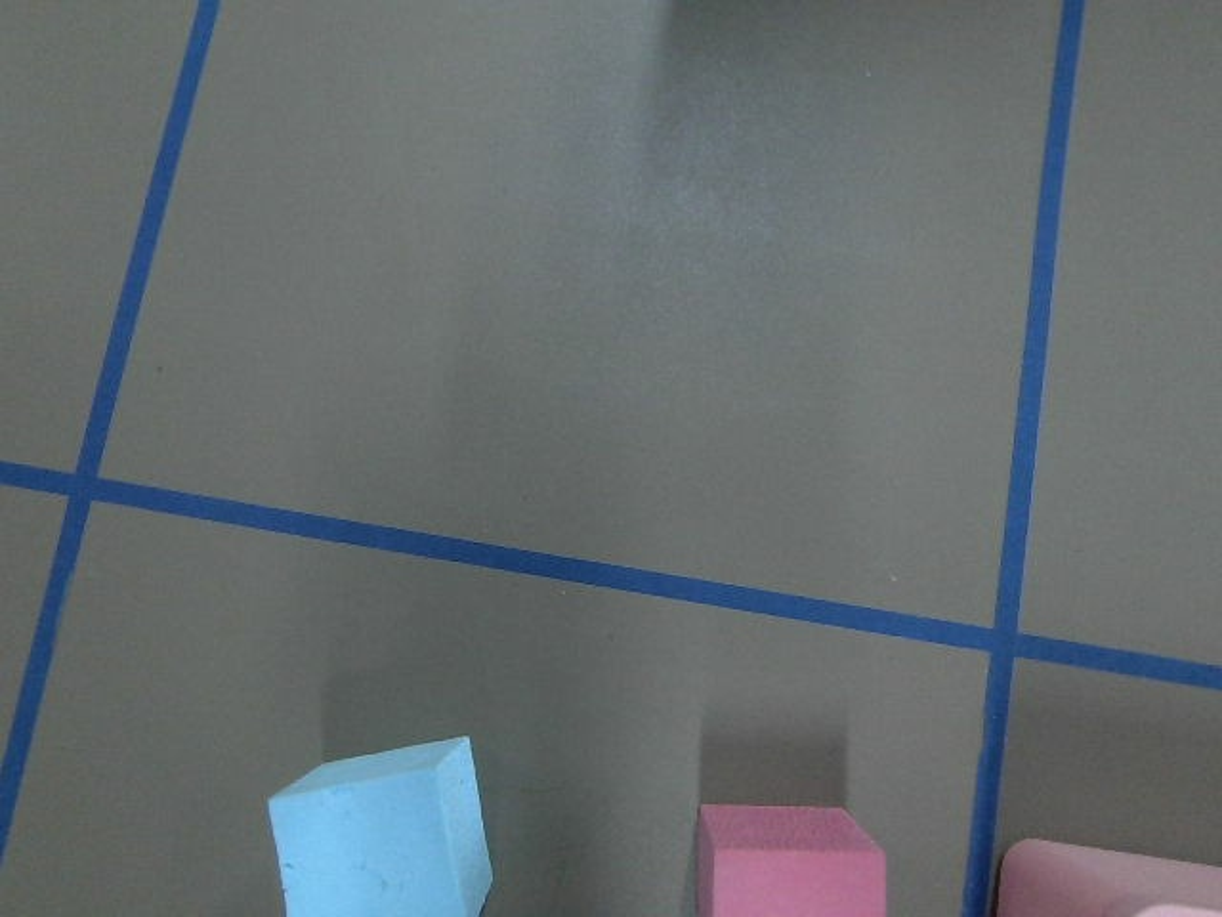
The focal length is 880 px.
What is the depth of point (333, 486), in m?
0.384
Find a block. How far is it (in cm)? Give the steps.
Location: (379, 831)
Opposite edges: (279, 858), (482, 824)
Size in pixels = √((482 - 279)² + (858 - 824)²) = 206 px
Physical size ≈ 7.6 cm
Depth = focal length · physical size / size in pixels = 880 · 7.6 / 206 = 32.5 cm
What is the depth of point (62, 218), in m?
0.398
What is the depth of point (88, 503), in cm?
38.3
